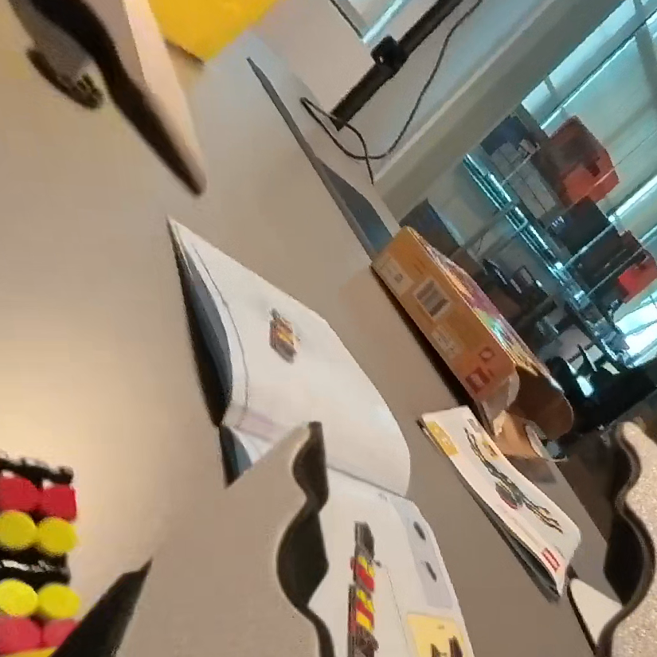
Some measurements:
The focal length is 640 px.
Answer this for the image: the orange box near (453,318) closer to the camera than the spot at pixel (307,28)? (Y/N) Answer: Y
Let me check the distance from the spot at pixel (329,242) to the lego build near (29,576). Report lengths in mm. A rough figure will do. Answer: 405 mm
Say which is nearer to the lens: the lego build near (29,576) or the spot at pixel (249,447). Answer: the lego build near (29,576)
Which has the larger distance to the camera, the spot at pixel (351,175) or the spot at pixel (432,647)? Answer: the spot at pixel (351,175)
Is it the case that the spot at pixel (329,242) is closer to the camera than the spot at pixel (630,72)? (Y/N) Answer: Y
